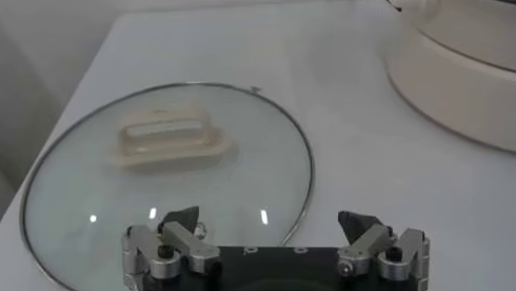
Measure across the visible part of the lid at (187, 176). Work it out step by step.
Actual size: about 27.6 cm
Endpoints: (26, 242), (301, 131)
Apparent size = sqrt((301 - 26)^2 + (242 - 131)^2) = 297 px
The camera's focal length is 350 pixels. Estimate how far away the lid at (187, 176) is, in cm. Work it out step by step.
Distance from the camera = focal length * actual size / apparent size = 350 * 27.6 / 297 = 32.5 cm
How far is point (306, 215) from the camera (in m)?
0.308
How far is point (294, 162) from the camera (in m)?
0.345
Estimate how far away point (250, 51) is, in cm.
52.7
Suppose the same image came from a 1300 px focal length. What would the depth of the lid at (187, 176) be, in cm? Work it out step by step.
Distance from the camera = focal length * actual size / apparent size = 1300 * 27.6 / 297 = 120.8 cm
